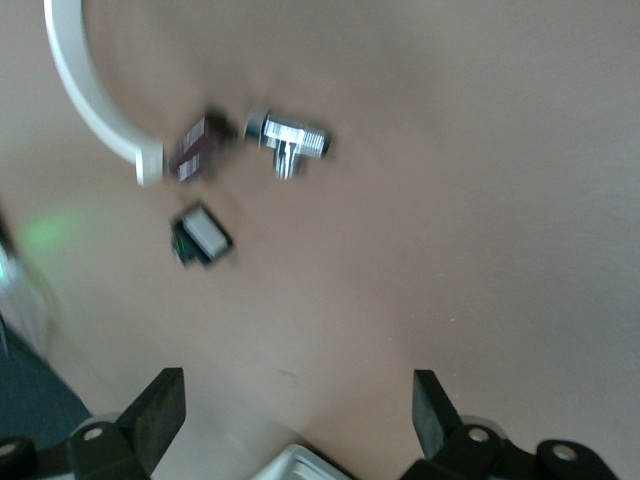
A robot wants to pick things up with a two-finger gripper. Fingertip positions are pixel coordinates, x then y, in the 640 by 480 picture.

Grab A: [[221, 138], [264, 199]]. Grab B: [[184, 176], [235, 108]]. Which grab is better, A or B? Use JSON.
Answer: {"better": "B", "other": "finger_hits_object"}

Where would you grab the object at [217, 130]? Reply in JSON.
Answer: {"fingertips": [[188, 123], [228, 169]]}

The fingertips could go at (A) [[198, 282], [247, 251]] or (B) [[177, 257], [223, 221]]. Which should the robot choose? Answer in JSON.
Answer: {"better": "B", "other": "slips"}

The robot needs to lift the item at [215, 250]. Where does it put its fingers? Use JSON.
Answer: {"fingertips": [[166, 219], [239, 257]]}

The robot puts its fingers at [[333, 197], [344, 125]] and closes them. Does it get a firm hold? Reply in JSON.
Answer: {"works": false, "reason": "slips"}

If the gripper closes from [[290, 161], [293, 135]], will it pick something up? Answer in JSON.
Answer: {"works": false, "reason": "too_narrow"}

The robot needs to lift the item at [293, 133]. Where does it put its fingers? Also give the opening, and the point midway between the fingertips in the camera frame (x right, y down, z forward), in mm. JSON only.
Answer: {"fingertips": [[257, 90], [313, 182]], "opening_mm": 75, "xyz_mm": [-26, -76, 276]}

